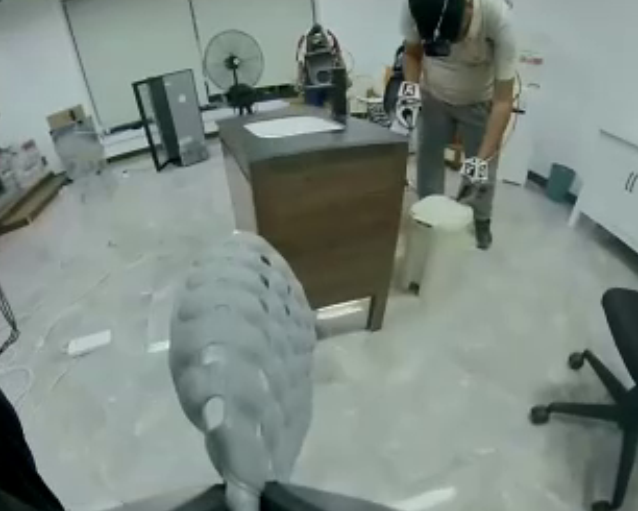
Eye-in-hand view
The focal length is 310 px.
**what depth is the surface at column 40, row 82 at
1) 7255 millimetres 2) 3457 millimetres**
2

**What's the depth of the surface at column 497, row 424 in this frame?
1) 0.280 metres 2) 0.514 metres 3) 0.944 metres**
3

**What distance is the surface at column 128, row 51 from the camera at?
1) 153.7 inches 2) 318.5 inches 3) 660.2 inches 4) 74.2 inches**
1

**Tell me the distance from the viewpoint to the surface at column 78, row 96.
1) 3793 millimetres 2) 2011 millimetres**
1

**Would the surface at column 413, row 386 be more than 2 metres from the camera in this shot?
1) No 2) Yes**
1

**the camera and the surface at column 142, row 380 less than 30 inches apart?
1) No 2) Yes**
1

